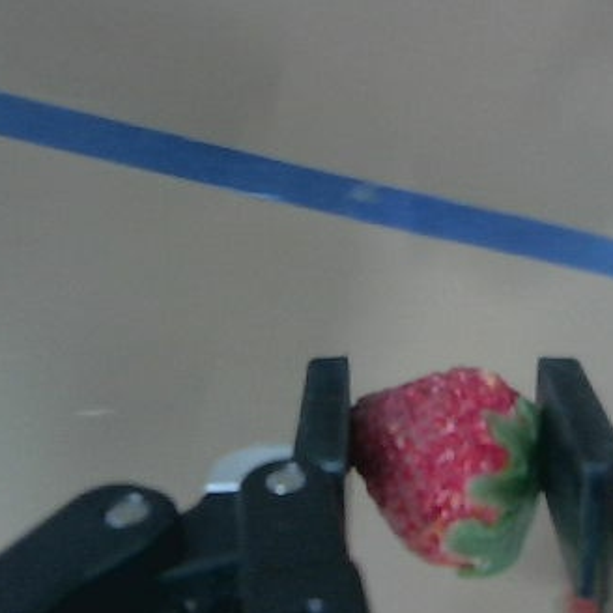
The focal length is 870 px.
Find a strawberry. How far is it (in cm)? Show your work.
Position in the image: (445, 440)
Edge pixels: (444, 372), (444, 563)
Apparent span = 563 - 372 = 191 px
Actual span ≈ 2.9 cm
Depth = focal length · actual span / apparent span = 870 · 2.9 / 191 = 13.2 cm
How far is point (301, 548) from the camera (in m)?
0.096
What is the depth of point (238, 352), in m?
0.209
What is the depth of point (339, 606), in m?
0.081
